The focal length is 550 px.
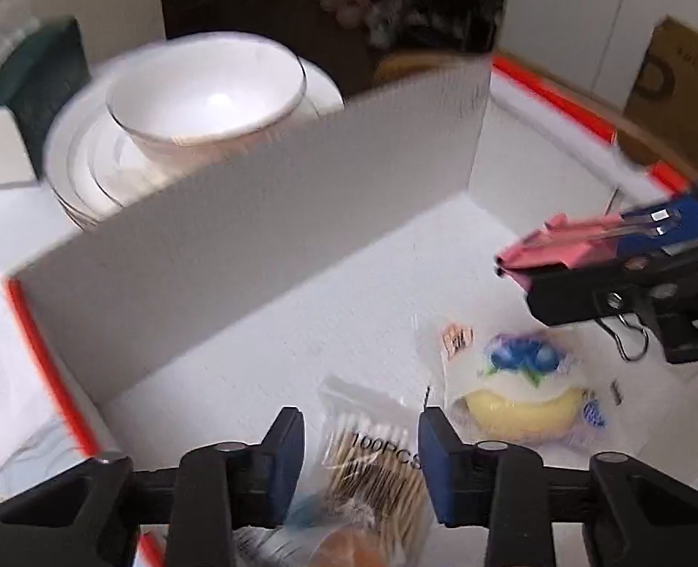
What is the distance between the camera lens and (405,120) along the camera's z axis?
0.287 m

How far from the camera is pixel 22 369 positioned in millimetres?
275

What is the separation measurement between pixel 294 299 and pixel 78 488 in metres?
0.236

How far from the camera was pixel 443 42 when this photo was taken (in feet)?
6.499

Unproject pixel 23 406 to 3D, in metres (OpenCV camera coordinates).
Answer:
(-0.181, 0.068, 0.261)

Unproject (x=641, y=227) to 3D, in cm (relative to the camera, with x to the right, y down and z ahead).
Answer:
(11.2, -2.2, 19.0)

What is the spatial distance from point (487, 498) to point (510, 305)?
0.235m

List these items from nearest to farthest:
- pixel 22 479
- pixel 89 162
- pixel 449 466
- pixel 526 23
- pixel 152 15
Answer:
pixel 449 466 → pixel 22 479 → pixel 89 162 → pixel 152 15 → pixel 526 23

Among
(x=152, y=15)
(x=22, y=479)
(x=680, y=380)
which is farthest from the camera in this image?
(x=152, y=15)

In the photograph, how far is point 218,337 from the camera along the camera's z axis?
296 millimetres

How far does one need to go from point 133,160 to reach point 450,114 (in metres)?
0.204

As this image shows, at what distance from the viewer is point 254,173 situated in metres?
0.241

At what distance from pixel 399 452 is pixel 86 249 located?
0.160 m

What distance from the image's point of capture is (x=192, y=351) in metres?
0.289

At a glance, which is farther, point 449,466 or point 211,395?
point 211,395

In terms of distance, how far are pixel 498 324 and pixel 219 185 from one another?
0.578 feet

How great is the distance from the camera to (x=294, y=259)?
301 mm

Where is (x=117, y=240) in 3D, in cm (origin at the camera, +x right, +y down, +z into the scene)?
(-9.5, -1.8, 21.2)

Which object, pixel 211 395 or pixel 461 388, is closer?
pixel 461 388

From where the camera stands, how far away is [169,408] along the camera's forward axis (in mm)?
268

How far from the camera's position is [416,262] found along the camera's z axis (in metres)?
0.337

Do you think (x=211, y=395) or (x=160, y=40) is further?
(x=160, y=40)

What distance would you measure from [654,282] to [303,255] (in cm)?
20.4
